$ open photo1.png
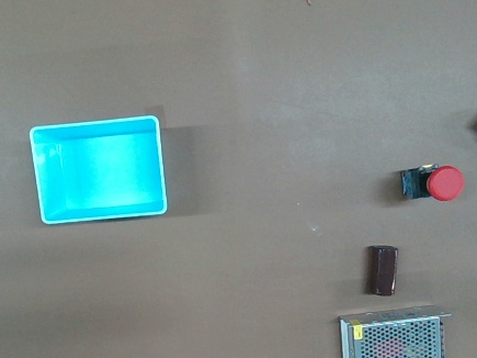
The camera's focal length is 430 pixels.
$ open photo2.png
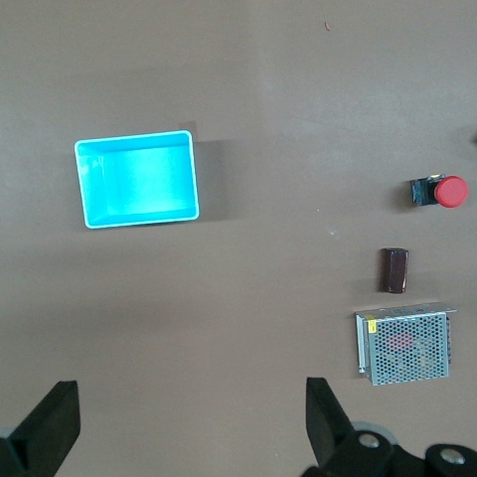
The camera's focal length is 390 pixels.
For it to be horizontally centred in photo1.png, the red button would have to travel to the left.
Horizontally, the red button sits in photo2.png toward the right.
